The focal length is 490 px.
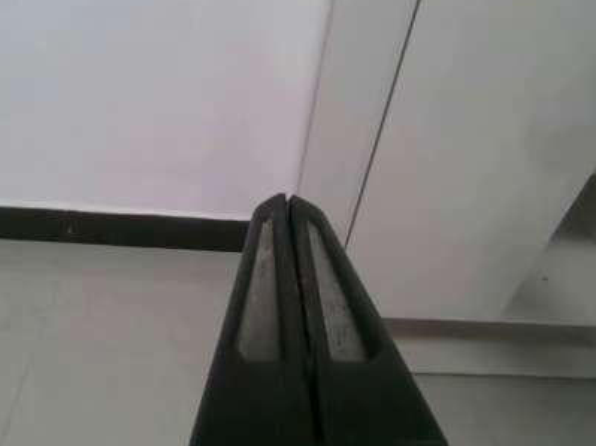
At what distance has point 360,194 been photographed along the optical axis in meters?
0.542

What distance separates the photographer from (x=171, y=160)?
2.560 feet

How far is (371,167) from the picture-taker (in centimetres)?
51.7

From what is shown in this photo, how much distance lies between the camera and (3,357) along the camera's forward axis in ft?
2.162

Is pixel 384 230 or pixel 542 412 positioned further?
pixel 542 412

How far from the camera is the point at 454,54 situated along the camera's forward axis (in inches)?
18.06

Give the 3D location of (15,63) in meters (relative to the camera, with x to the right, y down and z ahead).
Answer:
(-0.406, -0.231, 0.653)

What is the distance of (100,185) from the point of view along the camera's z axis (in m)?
0.786

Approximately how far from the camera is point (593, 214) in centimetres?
88.0

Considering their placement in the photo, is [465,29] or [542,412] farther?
[542,412]

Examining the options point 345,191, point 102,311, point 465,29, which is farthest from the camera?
point 102,311

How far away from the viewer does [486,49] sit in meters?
0.462

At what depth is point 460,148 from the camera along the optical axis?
1.720ft

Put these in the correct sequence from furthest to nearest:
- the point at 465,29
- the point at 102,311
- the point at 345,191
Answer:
the point at 102,311, the point at 345,191, the point at 465,29

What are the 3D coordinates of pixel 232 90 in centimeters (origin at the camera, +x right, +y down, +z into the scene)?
(-10.2, -20.2, 72.9)

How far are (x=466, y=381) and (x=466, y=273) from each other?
0.840 feet

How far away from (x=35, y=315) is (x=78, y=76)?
376mm

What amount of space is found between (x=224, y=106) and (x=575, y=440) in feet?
2.449

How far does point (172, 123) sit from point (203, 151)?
6.9 centimetres

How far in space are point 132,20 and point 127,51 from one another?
0.044 meters

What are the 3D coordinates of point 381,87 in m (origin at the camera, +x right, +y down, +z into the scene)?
(0.077, -0.130, 0.473)

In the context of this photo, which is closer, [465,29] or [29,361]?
[465,29]

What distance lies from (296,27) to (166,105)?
22.3 centimetres
